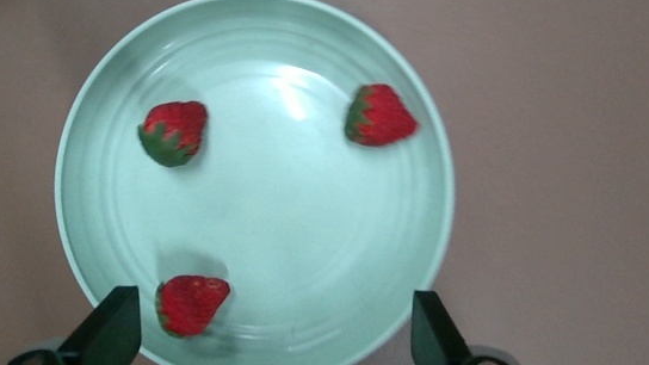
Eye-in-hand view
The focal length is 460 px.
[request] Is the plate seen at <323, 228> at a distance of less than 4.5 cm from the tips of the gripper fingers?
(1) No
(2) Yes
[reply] (1)
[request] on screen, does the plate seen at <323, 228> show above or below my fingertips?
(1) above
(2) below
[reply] (1)
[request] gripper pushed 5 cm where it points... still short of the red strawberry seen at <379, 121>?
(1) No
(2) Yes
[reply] (2)
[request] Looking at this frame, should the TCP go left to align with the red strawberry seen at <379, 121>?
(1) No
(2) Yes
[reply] (1)
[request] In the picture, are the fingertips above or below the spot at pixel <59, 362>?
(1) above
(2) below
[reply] (1)
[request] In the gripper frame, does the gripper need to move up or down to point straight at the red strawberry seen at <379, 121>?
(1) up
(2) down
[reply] (1)
